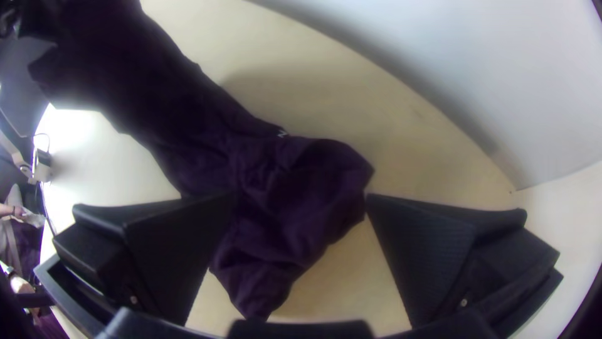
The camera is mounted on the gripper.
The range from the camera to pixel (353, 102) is 325 mm.
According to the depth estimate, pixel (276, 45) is 357 mm from the camera.
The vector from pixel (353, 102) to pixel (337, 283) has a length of 266 mm.
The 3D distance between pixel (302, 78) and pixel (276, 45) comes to 88 mm.
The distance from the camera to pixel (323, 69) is 343 mm.
